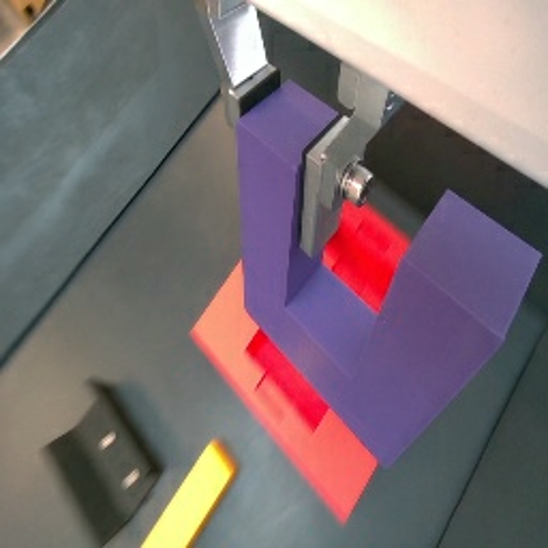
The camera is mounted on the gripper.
Question: Depth check: is the spot at pixel (424, 418) in front of the spot at pixel (236, 446) from the camera's point of view?
Answer: Yes.

Question: depth of the spot at pixel (459, 324)
(Unit: mm)
Answer: Around 92 millimetres.

Question: Taking 80 millimetres as the threshold, is the spot at pixel (283, 277) beyond it from the camera?
Answer: Yes.

